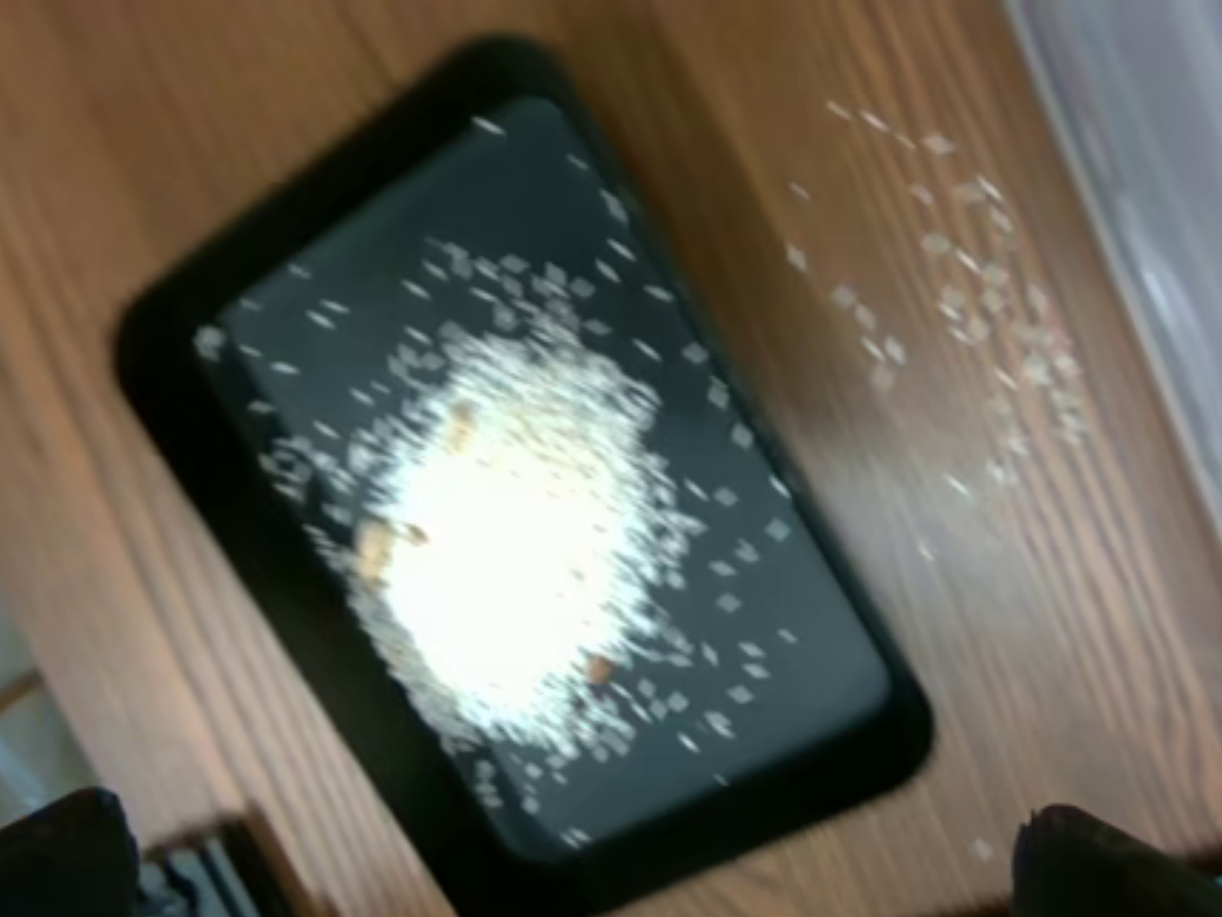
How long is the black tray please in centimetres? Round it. 29
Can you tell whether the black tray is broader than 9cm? yep
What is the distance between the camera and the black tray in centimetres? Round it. 32
